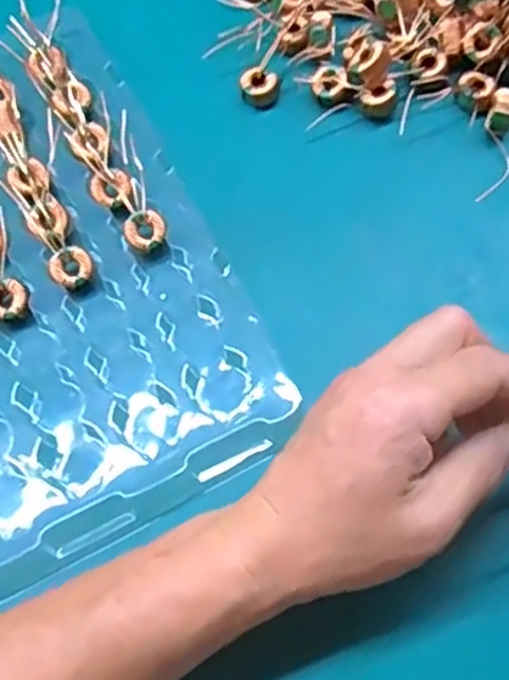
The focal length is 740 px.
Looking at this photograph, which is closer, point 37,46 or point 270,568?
point 270,568

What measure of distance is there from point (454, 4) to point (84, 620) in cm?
36.6

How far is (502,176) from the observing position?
395mm

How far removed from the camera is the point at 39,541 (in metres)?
0.321

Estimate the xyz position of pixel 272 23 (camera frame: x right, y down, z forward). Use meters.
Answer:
(0.011, -0.182, 0.434)

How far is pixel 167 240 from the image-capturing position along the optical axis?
379mm

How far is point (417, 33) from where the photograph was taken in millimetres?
416

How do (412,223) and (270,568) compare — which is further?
(412,223)

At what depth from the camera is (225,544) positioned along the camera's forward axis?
278 mm

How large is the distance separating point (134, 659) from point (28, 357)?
0.166 m

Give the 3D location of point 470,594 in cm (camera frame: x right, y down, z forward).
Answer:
(9.3, 10.9, 30.8)

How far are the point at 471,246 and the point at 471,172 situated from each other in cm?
4.2

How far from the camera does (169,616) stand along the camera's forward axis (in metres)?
0.263

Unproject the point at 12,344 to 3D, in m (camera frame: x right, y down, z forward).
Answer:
(-0.119, 0.003, 0.369)

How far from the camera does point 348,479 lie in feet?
0.849

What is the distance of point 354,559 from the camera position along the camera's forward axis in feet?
0.870

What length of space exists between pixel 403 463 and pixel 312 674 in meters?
0.111

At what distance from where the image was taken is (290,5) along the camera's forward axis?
434 millimetres

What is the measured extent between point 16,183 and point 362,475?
25.2cm

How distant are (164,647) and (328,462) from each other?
0.089 meters
